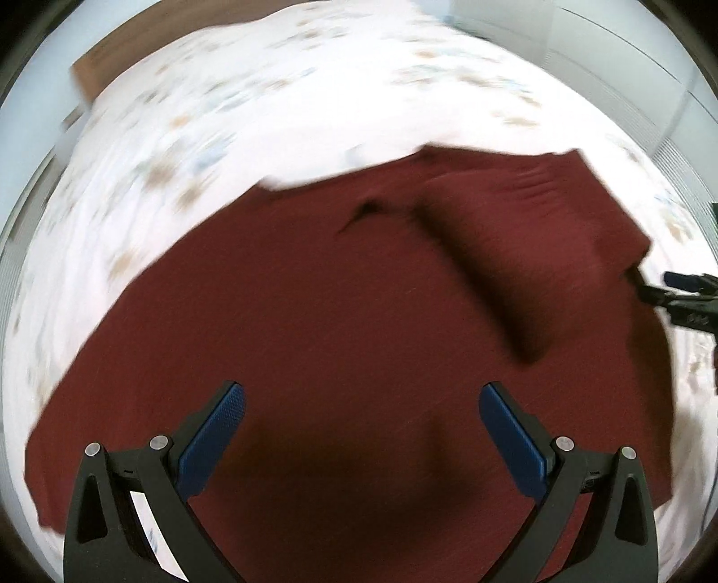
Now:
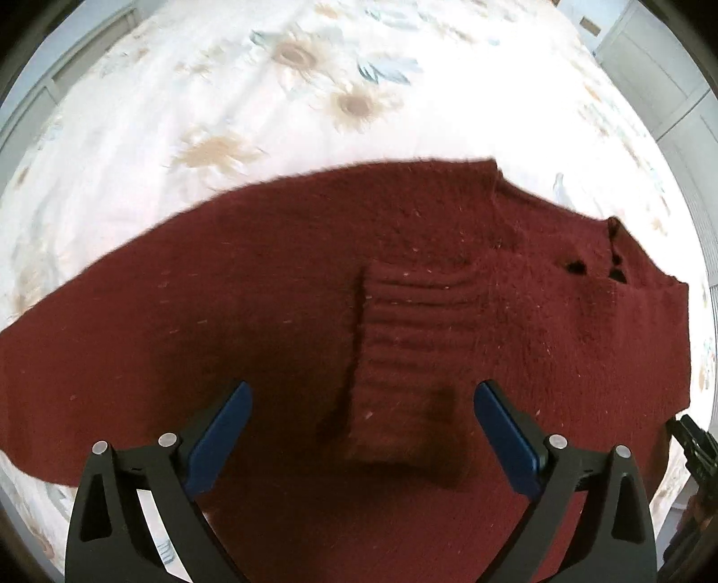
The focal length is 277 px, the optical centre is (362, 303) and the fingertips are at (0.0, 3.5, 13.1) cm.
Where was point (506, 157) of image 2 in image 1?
[294, 164]
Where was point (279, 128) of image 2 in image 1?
[153, 234]
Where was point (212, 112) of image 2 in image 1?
[119, 239]
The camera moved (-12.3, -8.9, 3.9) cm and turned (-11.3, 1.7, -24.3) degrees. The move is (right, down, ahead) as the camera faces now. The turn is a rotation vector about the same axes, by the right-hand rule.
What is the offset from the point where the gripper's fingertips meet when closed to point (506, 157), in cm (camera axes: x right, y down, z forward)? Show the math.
Same point in image 1: (294, 164)
Lens distortion: too large to triangulate
Depth by eye ≈ 18.6 cm
Right of the camera ≈ 12.1 cm
Down from the camera ≈ -12.3 cm
From the fingertips = (right, down, depth) - fingertips = (12.1, -12.3, 18.6) - (0.0, 3.5, 13.1) = (12.1, -15.8, 5.5) cm
If I closed now, would that point be between the fingertips? no
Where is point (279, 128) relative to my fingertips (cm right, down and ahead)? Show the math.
Same point in image 1: (153, 234)
Lens distortion: too large to triangulate
Depth by eye ≈ 16.8 cm
Right of the camera ≈ -6.2 cm
Down from the camera ≈ -12.9 cm
From the fingertips = (right, down, depth) - fingertips = (-6.2, -12.9, 16.8) - (0.0, 3.5, 13.1) = (-6.2, -16.4, 3.7) cm
If I closed now, would that point be between the fingertips? no
